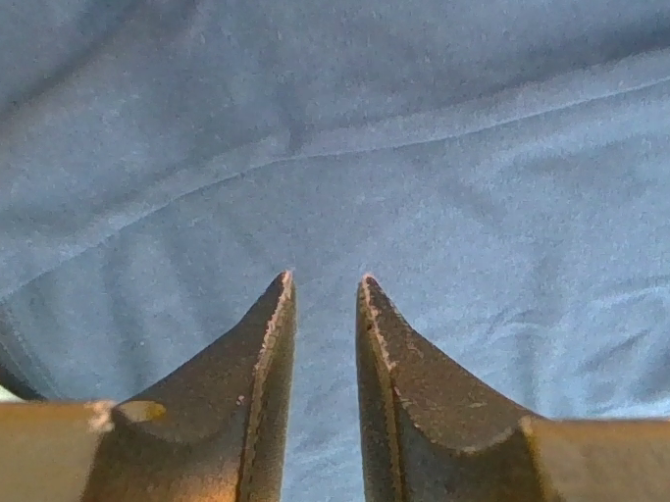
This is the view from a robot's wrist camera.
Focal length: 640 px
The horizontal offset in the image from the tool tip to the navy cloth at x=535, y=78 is 6.7 cm right.
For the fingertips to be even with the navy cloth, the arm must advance 8.3 cm.
